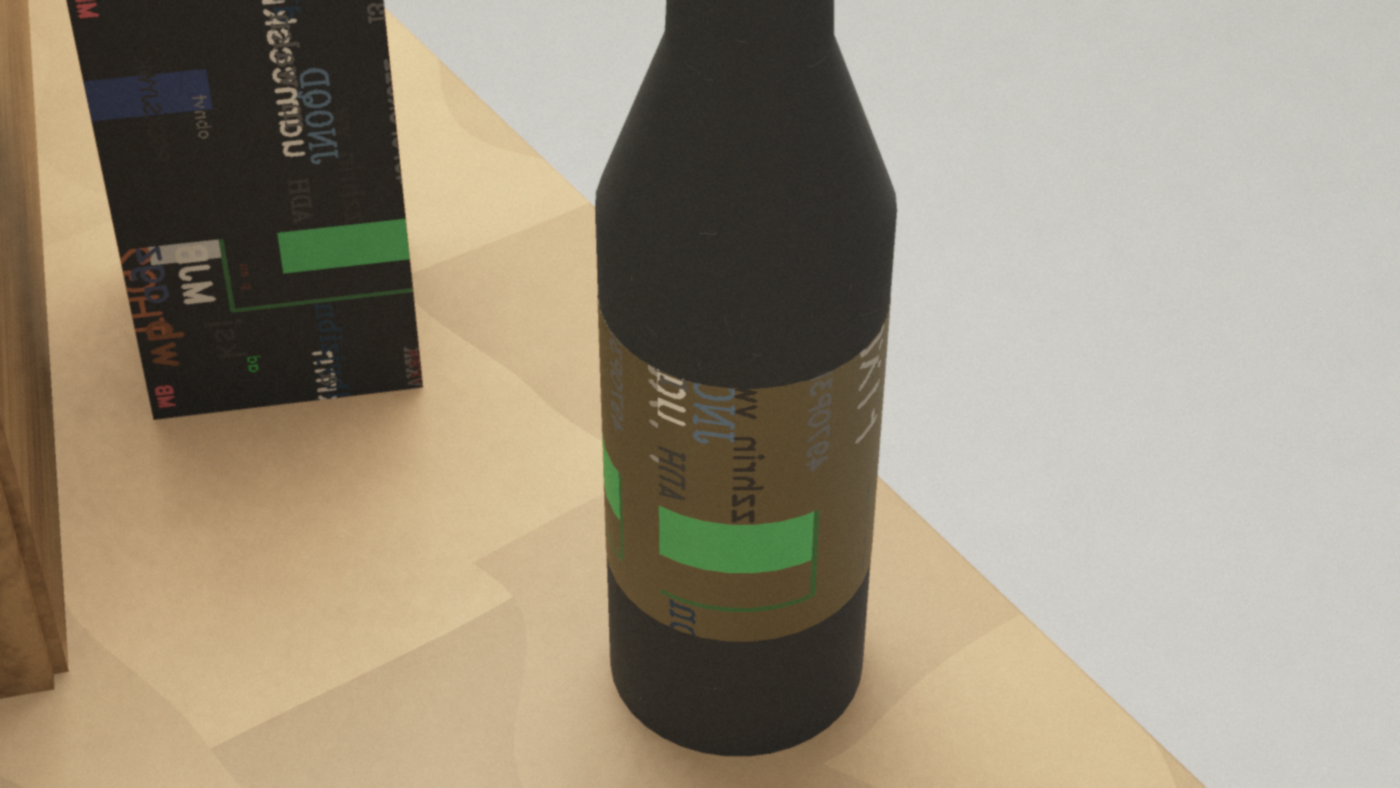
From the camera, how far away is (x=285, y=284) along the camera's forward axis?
24.13 inches

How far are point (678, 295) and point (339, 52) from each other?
0.473 feet

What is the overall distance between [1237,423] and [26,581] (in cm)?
116.6

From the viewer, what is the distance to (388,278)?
618 mm

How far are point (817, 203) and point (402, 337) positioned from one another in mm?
201

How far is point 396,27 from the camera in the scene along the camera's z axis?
0.767m

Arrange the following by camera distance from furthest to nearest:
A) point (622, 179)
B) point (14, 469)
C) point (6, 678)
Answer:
point (6, 678), point (14, 469), point (622, 179)

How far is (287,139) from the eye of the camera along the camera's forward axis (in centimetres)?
58.3

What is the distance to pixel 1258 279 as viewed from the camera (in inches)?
67.16

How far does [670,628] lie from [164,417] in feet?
0.571

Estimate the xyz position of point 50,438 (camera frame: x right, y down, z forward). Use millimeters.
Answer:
(-165, 11, 620)

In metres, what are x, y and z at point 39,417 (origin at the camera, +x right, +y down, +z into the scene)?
(-0.162, 0.006, 0.600)

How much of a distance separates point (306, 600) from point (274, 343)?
7.3 centimetres

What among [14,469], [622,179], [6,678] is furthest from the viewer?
[6,678]

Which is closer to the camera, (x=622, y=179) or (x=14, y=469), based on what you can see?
(x=622, y=179)

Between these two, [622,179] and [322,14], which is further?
[322,14]

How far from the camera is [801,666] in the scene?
0.540 metres

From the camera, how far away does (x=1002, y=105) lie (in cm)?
185.2

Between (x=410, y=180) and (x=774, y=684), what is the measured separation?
23.4cm

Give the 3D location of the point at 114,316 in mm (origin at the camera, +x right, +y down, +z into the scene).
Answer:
(-160, -21, 667)

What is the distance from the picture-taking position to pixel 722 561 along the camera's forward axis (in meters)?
0.512

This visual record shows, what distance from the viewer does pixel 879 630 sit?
0.585 m
